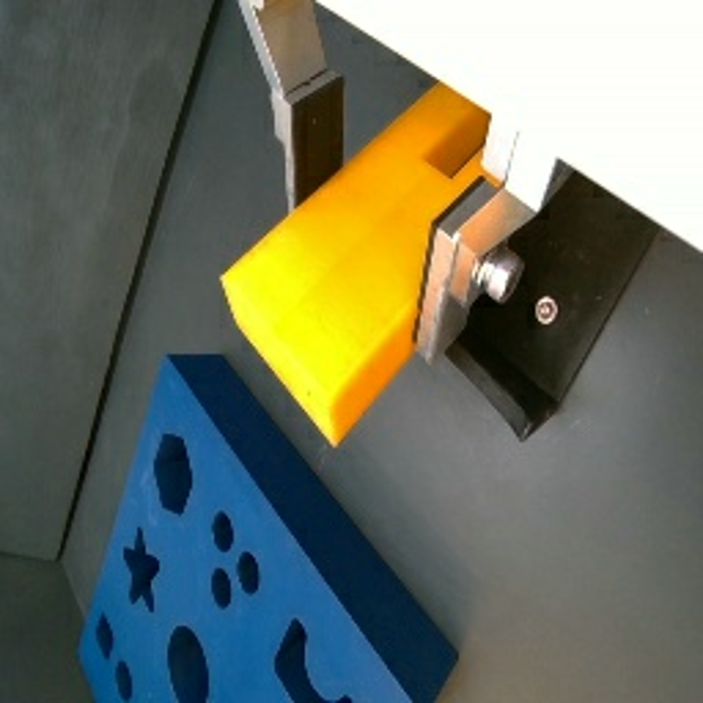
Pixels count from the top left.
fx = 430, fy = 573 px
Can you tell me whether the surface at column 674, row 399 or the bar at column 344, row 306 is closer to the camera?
bar at column 344, row 306
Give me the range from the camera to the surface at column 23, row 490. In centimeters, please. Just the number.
44.4
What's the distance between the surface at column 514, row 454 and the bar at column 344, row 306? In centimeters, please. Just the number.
13.3
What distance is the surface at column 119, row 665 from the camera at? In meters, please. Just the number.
0.332
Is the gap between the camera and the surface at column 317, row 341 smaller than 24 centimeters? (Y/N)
Y
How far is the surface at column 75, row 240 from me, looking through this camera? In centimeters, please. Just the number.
37.3
